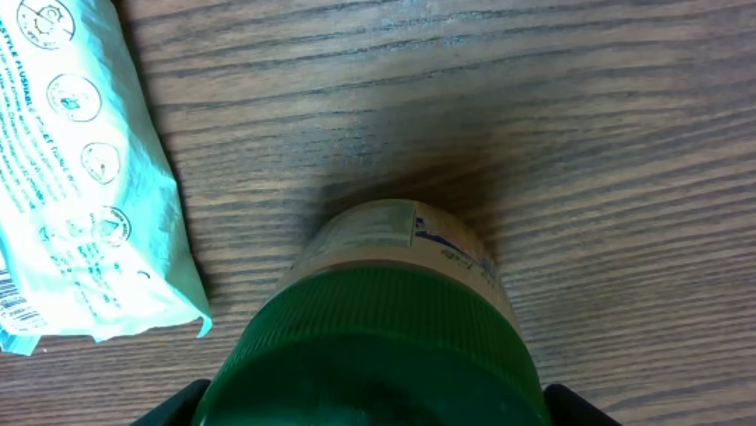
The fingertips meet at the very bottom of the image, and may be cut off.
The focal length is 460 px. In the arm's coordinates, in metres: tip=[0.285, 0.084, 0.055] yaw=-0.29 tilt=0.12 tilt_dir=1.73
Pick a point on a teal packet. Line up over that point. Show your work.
Teal packet: pixel (66, 245)
Spot straight below the gripper: (394, 283)
Offset right in the picture: about -0.100 m
Offset up in the picture: about 0.017 m
Picture right, in the arm's axes = (cos(yaw), sin(yaw)) = (cos(-0.29), sin(-0.29)) = (0.958, -0.286)
Picture up, in the arm's axes = (-sin(yaw), cos(yaw)) = (0.286, 0.958)
Move = offset right * picture right + offset up * picture up = -0.100 * (0.958, -0.286) + 0.017 * (0.286, 0.958) = (-0.091, 0.045) m
Goal = tip + move = (0.285, 0.084) + (-0.091, 0.045) = (0.194, 0.129) m
Distance to move = sqrt((-0.091)^2 + 0.045^2) = 0.102 m
Lined up to begin with (within 0.02 m)? 0.102 >= 0.02, so no
